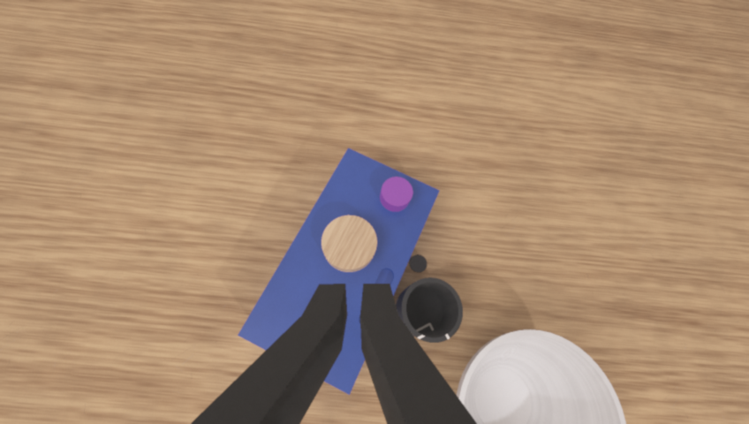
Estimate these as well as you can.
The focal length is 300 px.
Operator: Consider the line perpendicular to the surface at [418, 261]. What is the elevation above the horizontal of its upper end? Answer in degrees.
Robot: 90
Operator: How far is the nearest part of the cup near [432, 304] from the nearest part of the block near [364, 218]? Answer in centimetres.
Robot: 1.0
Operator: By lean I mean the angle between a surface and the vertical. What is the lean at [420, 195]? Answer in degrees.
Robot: 90
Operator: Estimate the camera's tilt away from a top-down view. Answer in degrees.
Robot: 19
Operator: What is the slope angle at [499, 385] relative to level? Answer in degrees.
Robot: 0
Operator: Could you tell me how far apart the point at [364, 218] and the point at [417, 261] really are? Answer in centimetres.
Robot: 8.9
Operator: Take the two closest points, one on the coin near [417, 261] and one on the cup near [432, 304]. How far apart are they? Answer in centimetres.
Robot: 1.2
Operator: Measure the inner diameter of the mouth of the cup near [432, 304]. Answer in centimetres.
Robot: 4.7
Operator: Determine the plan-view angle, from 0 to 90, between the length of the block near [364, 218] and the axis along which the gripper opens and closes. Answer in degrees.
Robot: 64
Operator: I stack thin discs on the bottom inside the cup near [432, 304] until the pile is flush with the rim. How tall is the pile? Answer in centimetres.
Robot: 4.3
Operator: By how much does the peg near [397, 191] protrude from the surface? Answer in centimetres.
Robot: 1.5
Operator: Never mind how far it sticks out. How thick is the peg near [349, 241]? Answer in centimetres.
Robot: 4.6
